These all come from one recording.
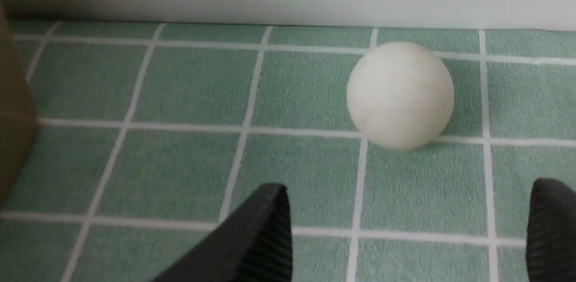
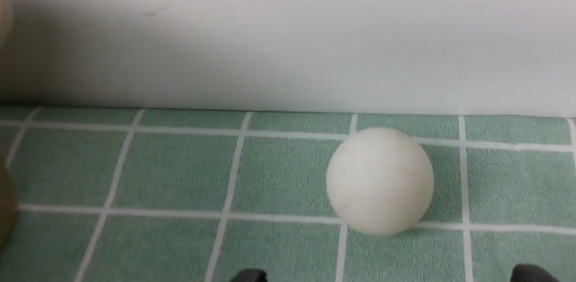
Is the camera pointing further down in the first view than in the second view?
Yes
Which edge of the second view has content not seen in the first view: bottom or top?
Top
